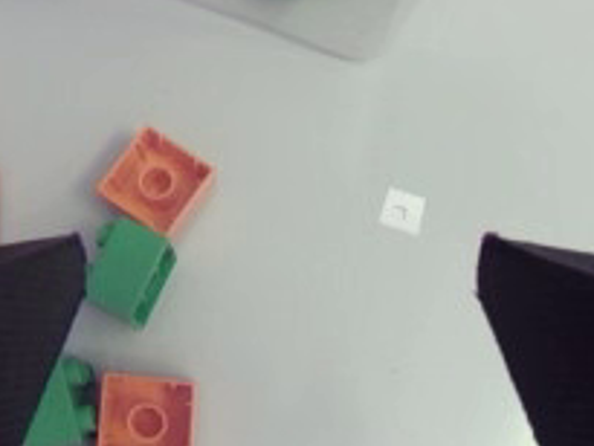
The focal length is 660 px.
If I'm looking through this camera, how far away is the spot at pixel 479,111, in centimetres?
It's about 27.3 centimetres away.
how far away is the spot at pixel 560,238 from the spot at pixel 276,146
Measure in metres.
Somewhere around 0.124 metres.
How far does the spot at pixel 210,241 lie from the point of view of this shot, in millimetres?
About 250 millimetres from the camera.
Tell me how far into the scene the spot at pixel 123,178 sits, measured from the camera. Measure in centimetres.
Estimated at 23.5 centimetres.
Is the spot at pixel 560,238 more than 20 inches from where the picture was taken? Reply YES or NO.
NO
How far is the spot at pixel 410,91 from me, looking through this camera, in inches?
I'd say 10.7 inches.
